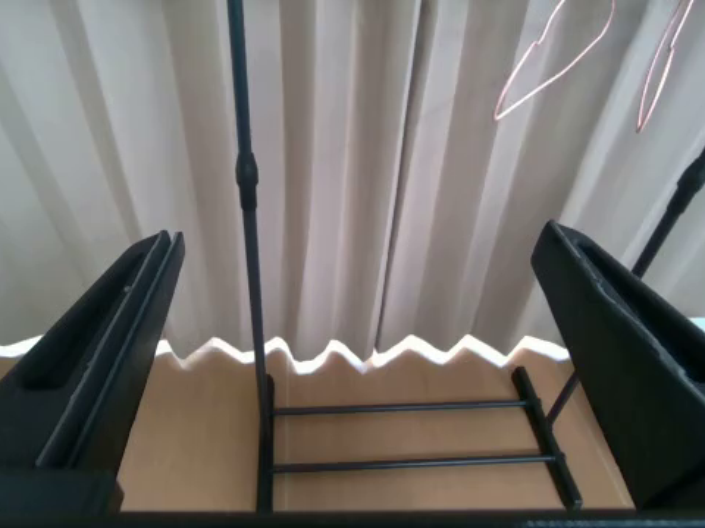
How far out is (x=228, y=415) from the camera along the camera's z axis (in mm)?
1315

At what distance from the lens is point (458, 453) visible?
50.66 inches

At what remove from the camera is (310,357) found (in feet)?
4.753

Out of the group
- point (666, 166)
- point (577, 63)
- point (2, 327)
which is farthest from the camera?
point (2, 327)

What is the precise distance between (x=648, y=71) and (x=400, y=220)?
55.7cm

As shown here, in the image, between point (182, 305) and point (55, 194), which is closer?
point (55, 194)

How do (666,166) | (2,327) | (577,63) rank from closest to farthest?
(577,63) < (666,166) < (2,327)

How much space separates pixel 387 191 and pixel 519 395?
0.783 metres

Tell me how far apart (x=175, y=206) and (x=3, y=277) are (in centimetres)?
56.3

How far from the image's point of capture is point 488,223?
1.199 m

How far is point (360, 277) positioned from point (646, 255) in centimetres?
62.1

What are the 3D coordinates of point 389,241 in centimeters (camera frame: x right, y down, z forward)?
(8.5, -5.5, 115.1)

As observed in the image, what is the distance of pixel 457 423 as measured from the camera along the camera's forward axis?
135.5cm

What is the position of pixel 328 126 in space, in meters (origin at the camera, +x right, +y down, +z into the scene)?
(-0.052, -0.279, 0.976)

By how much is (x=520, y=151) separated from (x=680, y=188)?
1.089 feet

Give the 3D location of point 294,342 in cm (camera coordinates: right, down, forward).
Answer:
(-17.0, 22.5, 138.3)

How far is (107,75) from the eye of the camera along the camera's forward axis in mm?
866

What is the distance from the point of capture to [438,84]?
92.6 cm

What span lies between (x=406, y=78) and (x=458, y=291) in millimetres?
615

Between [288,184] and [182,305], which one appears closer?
[288,184]

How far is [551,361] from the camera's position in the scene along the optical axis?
5.074 ft

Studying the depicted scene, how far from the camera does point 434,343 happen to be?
1.483m
